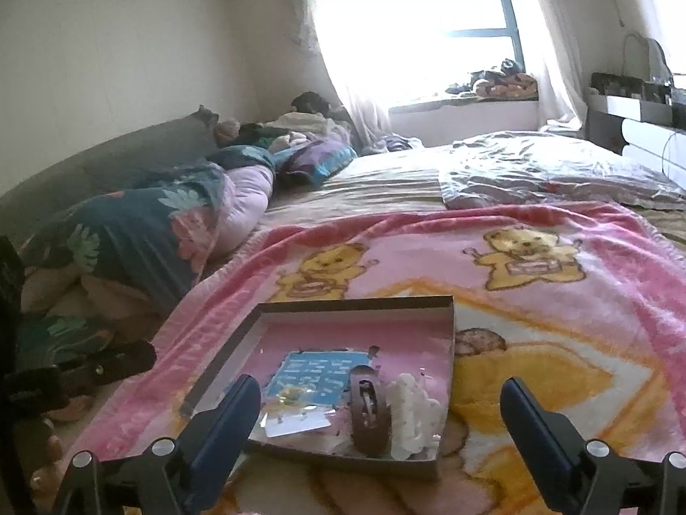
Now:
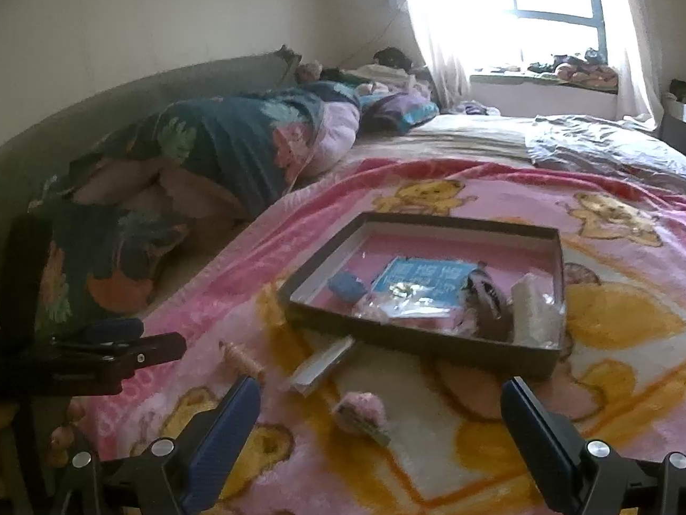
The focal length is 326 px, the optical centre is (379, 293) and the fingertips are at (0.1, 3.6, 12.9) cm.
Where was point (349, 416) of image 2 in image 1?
out of view
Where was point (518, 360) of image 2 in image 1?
[395, 470]
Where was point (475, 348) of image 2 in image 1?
[349, 463]
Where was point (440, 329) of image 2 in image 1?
[320, 442]
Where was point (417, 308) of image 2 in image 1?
[298, 421]
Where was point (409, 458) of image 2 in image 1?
out of view
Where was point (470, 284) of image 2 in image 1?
[349, 386]
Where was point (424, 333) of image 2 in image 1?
[301, 451]
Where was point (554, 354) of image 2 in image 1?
[431, 463]
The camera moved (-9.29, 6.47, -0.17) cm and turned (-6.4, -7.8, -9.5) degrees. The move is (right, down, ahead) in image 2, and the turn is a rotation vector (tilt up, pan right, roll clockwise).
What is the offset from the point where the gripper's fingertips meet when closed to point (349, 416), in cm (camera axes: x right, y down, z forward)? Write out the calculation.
Match in image 1: out of view, so can't triangulate
Estimated depth ≈ 22.8 cm
Right of the camera ≈ -2.3 cm
Down from the camera ≈ 9.1 cm
Offset = (right, down, depth) − fingertips = (-2.3, 9.1, 22.8) − (0.1, 3.6, 12.9) = (-2.4, 5.5, 9.9) cm
Between the fingers? no
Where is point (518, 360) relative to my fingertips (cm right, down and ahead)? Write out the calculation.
Match in image 1: (395, 470)
Lens distortion: too large to triangulate
Estimated depth ≈ 25.4 cm
Right of the camera ≈ 11.7 cm
Down from the camera ≈ 5.7 cm
Offset = (right, down, depth) − fingertips = (11.7, 5.7, 25.4) − (0.1, 3.6, 12.9) = (11.6, 2.1, 12.5) cm
Between the fingers? no
